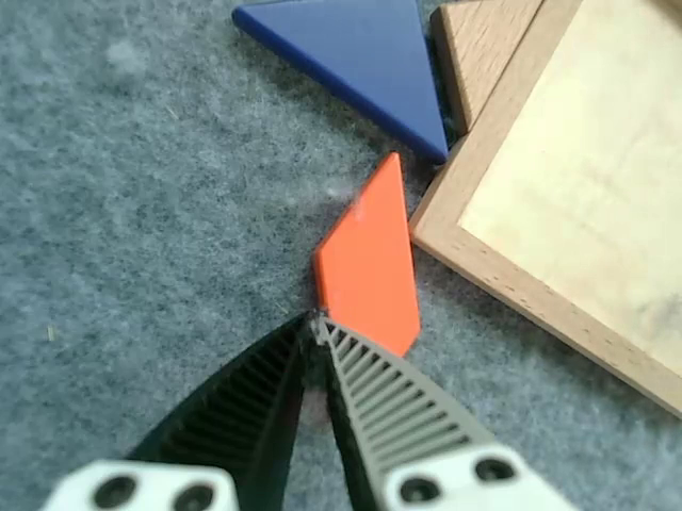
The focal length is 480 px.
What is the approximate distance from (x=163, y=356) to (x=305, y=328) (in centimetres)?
3.7

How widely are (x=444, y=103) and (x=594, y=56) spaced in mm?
46

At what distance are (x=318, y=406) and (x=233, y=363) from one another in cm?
3.3

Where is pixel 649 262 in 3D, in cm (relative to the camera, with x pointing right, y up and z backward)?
(9.5, -0.2, -14.9)

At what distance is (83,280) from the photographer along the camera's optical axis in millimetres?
114

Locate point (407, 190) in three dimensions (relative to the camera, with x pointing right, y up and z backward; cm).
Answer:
(1.8, 1.8, -13.3)

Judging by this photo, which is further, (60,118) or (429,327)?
(429,327)

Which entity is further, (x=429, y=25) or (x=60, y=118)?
(x=429, y=25)

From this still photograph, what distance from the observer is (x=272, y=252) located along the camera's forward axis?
0.408ft

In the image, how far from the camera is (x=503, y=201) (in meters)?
0.135

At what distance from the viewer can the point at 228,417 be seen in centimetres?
8.9

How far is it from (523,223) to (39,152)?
12.4 centimetres

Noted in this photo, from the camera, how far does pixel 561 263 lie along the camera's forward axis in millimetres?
141

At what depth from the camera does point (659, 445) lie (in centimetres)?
15.4

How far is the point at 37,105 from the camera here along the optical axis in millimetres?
110

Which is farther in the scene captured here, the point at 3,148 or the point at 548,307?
the point at 548,307

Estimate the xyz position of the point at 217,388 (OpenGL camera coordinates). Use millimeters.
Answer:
(-24, -26, -95)

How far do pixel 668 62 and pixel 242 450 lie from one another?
0.531 feet

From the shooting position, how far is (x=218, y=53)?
0.119 metres

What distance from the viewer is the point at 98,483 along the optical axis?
0.070 meters
